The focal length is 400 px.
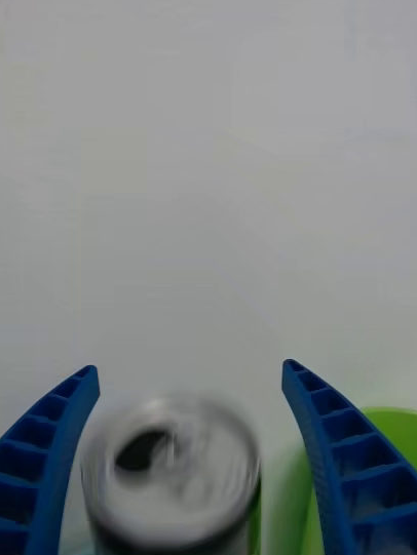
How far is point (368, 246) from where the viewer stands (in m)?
0.280

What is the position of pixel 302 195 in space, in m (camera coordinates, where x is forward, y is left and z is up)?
(0.236, -0.055, 0.048)

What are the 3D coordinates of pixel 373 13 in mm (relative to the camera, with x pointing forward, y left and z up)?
(220, -92, 147)

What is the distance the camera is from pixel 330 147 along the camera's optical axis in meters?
0.234

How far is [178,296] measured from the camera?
0.221 m

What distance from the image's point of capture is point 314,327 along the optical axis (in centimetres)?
28.0

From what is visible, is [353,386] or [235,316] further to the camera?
[353,386]

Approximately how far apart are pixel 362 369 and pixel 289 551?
16.9 cm

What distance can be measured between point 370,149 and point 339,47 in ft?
0.206

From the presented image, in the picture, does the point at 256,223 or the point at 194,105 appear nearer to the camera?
the point at 194,105

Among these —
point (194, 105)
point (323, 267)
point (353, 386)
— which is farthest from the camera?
point (353, 386)

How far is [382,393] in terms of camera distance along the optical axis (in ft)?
1.159

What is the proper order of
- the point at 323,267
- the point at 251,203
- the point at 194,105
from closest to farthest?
the point at 194,105 < the point at 251,203 < the point at 323,267

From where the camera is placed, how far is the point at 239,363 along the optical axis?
0.841 feet

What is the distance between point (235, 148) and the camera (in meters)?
0.211

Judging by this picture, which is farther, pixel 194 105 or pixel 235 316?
pixel 235 316

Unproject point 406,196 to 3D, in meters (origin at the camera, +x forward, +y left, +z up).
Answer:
(0.279, -0.136, 0.056)

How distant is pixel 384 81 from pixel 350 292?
0.137m

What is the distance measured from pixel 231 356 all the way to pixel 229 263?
2.40 inches

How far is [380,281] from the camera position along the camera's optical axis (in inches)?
11.80

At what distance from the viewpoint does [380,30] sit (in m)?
0.224

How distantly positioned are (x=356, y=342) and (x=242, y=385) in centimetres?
10.4

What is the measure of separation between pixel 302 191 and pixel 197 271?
78 millimetres
